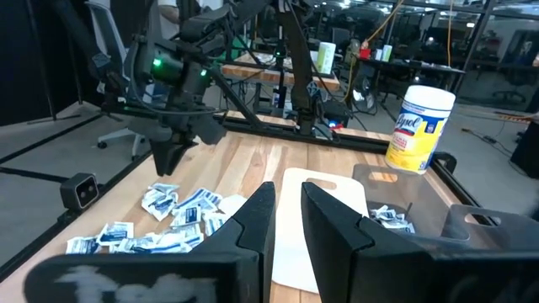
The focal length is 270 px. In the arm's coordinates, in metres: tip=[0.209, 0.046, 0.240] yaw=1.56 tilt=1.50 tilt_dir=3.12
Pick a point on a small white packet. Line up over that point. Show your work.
Small white packet: pixel (116, 231)
Where the gripper would land: below the picture
Error right in the picture ~ -0.231 m
Error up in the picture ~ 0.238 m
Picture right, in the arm's axes = (cos(yaw), sin(yaw)) = (cos(1.56), sin(1.56)) = (0.011, 1.000)
Picture up, in the arm's axes = (-sin(yaw), cos(yaw)) = (-1.000, 0.011)
Move = error right * picture right + error up * picture up = -0.231 * (0.011, 1.000) + 0.238 * (-1.000, 0.011) = (-0.241, -0.228) m
Target = tip + move = (0.209, 0.046) + (-0.241, -0.228) = (-0.032, -0.182) m
Distance to move = sqrt((-0.241)**2 + (-0.228)**2) = 0.332 m
Lined up before the move (within 0.02 m)? 0.332 >= 0.02, so no
